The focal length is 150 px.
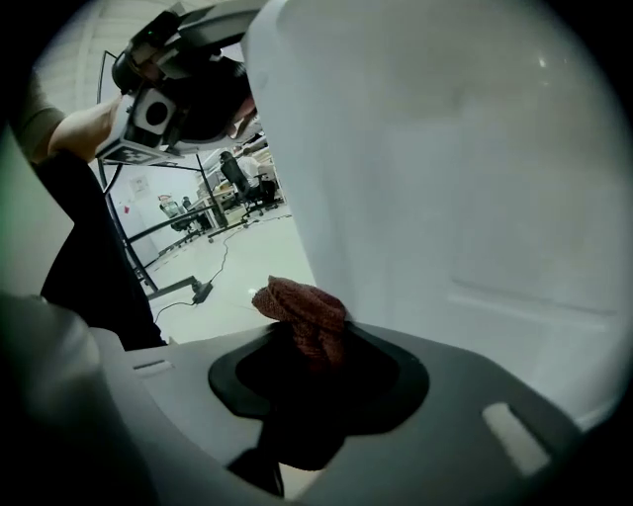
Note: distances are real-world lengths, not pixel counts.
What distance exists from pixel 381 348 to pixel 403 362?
0.01 metres

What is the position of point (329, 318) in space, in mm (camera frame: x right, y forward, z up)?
(7, 90, -45)

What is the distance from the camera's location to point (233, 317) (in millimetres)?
415

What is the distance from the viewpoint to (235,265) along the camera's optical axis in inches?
31.27

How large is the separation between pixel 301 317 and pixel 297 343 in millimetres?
17

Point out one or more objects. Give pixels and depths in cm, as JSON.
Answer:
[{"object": "bunched reddish-brown cloth", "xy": [302, 309], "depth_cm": 9.0}]

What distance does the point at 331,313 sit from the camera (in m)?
0.09

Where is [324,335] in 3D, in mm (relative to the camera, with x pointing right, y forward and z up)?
(4, 86, -55)

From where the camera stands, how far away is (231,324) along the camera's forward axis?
0.39m

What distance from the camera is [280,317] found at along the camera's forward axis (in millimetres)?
90

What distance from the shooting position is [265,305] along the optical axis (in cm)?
9.4

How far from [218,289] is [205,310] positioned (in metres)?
0.14

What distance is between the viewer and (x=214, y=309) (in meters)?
0.47

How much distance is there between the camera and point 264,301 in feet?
0.31
